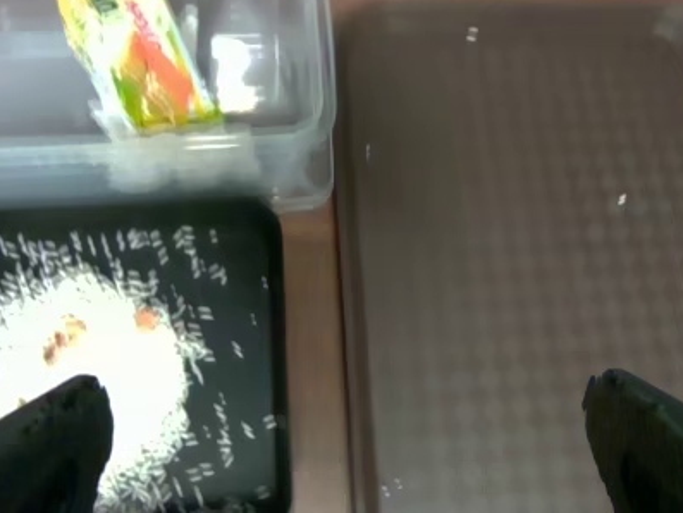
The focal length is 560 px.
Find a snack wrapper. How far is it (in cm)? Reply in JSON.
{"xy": [117, 14], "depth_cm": 30.1}
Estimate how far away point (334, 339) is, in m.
0.343
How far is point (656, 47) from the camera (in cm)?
43.2
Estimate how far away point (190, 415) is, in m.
0.321
